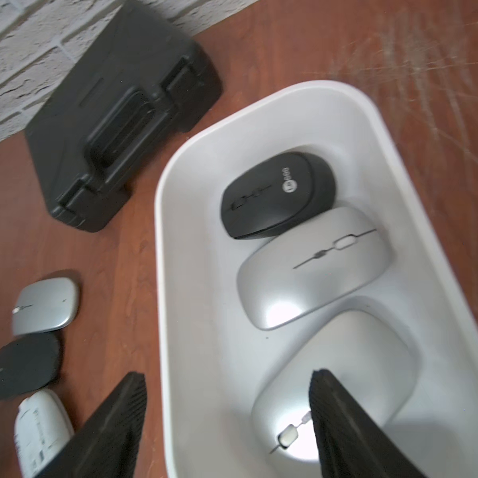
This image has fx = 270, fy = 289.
The range from the camera to the scroll wheel at pixel (347, 241) is 18.5 cm.
Before approaching the scroll wheel at pixel (347, 241), the arm must first move 8.0 cm to the right and 0.1 cm up.
